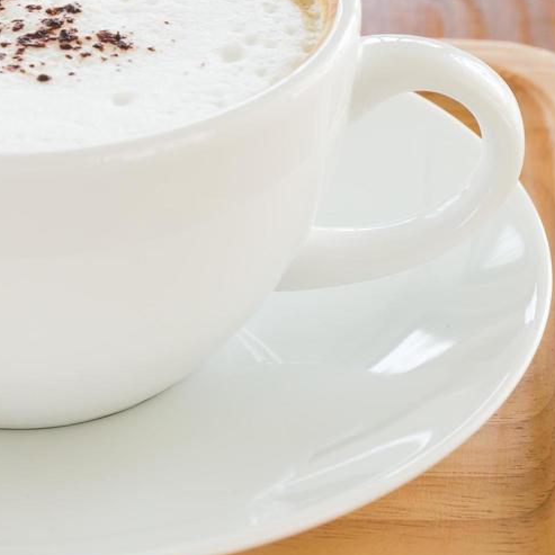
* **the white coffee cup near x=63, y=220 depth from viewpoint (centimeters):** 32.4
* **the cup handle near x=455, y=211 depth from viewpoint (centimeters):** 36.8
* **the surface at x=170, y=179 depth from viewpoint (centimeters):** 32.7
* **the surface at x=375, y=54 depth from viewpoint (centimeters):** 36.3
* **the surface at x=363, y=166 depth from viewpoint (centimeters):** 41.1
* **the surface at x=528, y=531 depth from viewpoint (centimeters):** 35.7
